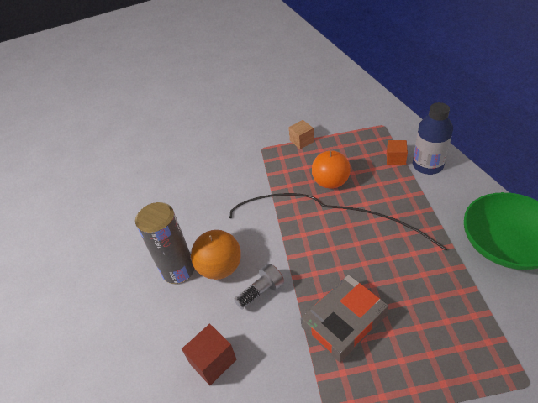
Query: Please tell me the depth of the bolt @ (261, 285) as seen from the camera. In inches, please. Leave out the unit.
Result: 25.2
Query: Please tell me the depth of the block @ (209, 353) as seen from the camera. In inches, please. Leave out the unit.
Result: 22.0
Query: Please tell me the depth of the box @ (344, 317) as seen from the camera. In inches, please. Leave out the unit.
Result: 23.3
